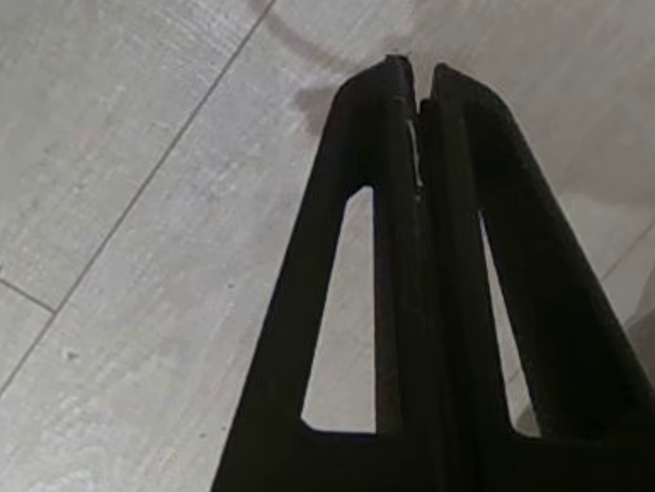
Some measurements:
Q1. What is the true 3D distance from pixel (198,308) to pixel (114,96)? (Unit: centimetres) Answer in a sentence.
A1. That's roughly 11.1 cm.

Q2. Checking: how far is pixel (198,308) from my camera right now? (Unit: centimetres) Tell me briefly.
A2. Maybe 52.4 cm.

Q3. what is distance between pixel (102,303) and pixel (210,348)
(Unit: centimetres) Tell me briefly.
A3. Close to 5.5 cm.

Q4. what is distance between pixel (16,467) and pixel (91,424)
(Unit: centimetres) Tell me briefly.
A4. Just about 4.8 cm.

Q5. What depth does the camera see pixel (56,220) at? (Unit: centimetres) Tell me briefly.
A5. Looks like 50.1 cm.

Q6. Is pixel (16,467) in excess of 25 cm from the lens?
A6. yes

